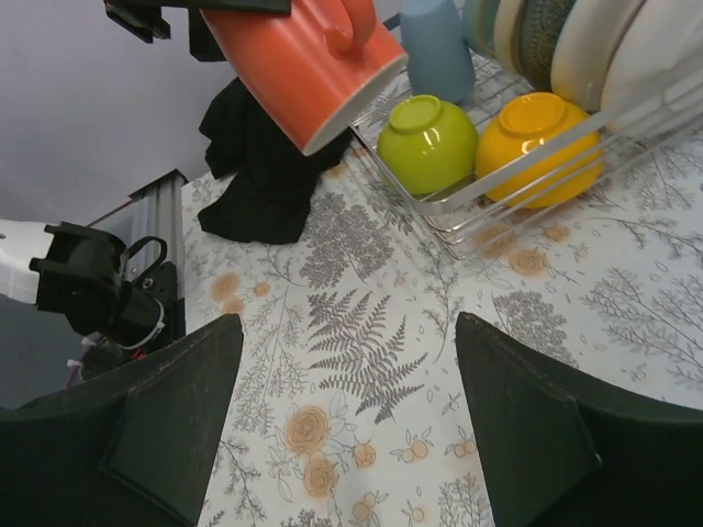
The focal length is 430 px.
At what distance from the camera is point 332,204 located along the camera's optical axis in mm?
520

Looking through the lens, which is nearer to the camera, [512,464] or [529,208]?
[512,464]

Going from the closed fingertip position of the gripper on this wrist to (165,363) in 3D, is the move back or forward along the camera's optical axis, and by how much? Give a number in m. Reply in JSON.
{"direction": "back", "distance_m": 0.053}

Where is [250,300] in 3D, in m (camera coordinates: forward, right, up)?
(0.477, -0.111, -0.035)

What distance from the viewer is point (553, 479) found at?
7.7 centimetres

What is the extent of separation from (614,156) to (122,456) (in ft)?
1.491

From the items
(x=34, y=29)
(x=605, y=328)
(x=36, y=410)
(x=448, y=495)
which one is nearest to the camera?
(x=36, y=410)

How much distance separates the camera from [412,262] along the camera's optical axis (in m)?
0.423

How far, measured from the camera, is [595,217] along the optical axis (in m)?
0.377

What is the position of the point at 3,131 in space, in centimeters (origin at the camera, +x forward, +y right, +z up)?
(59.4, -48.5, 19.1)

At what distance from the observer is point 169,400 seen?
0.301 ft

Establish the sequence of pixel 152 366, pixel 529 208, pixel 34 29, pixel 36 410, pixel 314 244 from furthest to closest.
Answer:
pixel 34 29, pixel 314 244, pixel 529 208, pixel 152 366, pixel 36 410

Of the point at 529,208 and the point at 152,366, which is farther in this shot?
the point at 529,208

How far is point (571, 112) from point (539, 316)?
17.0 cm

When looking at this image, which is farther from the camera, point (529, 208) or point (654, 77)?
point (529, 208)

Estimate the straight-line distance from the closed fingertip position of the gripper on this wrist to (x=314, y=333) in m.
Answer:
0.274

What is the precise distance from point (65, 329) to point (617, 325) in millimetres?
639

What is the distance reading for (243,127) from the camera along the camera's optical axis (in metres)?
0.579

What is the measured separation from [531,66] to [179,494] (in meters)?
0.419

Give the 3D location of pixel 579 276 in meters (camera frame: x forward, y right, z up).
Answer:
(0.351, 0.186, -0.006)

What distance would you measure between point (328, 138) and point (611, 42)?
0.215 m

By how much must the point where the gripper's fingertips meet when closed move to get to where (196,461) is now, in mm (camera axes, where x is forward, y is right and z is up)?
(-42, -38, -29)

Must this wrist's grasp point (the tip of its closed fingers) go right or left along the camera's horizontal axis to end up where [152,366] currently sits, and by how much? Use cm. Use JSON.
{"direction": "left", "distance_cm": 4.3}

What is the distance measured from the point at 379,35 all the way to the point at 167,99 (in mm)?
523

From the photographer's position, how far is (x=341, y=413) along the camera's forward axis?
35.9 cm

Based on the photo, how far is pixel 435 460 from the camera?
310mm

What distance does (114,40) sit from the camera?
1.829 feet
